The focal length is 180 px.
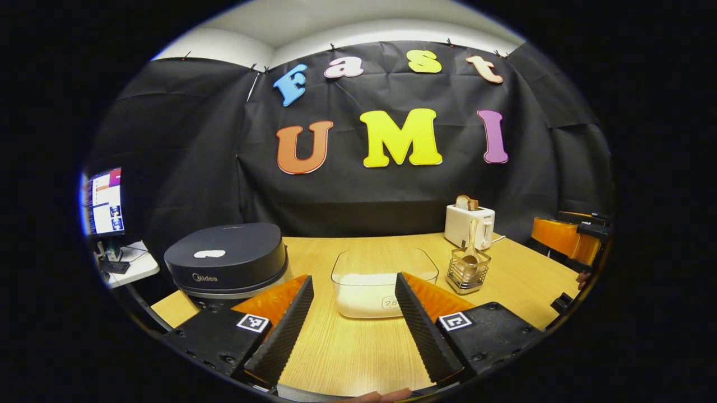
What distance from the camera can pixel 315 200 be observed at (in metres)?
0.800

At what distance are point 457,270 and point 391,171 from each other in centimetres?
51.0

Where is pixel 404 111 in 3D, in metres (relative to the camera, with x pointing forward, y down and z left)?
(0.671, -0.455, -0.213)

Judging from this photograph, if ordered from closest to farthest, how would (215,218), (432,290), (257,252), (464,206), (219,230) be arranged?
(432,290), (257,252), (219,230), (464,206), (215,218)

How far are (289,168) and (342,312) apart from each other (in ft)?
2.505

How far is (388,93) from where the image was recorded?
680 millimetres

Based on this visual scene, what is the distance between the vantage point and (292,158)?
823mm

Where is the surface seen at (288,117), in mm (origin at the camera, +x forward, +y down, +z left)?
(841, -537, 371)

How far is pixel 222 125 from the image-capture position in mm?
745

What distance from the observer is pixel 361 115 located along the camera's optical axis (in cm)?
72.8

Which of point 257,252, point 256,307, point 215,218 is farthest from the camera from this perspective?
point 215,218

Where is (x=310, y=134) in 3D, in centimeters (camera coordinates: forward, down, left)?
(80.5, -38.3, 22.2)

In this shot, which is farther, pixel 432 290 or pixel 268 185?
pixel 268 185

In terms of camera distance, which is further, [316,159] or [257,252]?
[316,159]

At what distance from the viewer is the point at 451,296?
0.307 feet

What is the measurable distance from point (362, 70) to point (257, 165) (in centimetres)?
82.0

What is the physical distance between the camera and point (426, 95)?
2.078 feet

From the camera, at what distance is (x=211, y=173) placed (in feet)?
2.386

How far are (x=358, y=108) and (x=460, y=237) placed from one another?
75.7 cm

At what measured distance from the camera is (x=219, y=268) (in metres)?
0.162

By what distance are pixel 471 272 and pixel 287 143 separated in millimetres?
961

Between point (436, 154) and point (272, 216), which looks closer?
point (436, 154)

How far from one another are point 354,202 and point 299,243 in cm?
31.7
